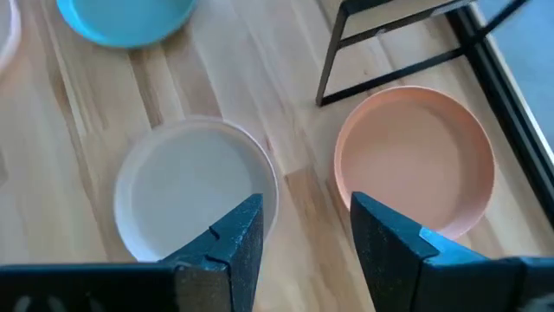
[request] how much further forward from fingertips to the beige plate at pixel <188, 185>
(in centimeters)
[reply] about 20.8 cm
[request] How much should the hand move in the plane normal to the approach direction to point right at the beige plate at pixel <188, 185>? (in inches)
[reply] left 4.9 in, down 3.8 in
